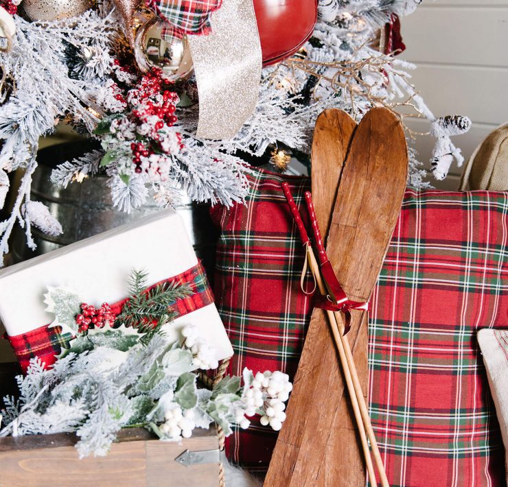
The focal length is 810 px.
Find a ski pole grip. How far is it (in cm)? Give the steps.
Location: (316, 228)
Edge pixels: (307, 191), (323, 262)
Span in pixels = √((323 - 307)² + (262 - 191)²) = 73 px
Real span ≈ 11.5 cm
Depth = focal length × real span / span in pixels = 810 × 11.5 / 73 = 127.6 cm
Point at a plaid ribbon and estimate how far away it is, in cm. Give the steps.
Location: (57, 341)
Edge pixels: (16, 354), (207, 284)
Span in pixels = √((207 - 16)² + (354 - 284)²) = 203 px
Real span ≈ 29.9 cm
Depth = focal length × real span / span in pixels = 810 × 29.9 / 203 = 119.3 cm
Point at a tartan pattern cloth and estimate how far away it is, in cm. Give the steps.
Location: (261, 294)
Edge pixels: (255, 469), (265, 173)
Span in pixels = √((265 - 255)² + (469 - 173)²) = 296 px
Real span ≈ 48.3 cm
Depth = focal length × real span / span in pixels = 810 × 48.3 / 296 = 132.2 cm
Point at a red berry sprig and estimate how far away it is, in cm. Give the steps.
Location: (94, 317)
Edge pixels: (75, 321), (113, 313)
Span in pixels = √((113 - 75)² + (321 - 313)²) = 39 px
Real span ≈ 5.6 cm
Depth = focal length × real span / span in pixels = 810 × 5.6 / 39 = 116.3 cm
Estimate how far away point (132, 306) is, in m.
1.180
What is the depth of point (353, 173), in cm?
129.2
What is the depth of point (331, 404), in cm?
124.9
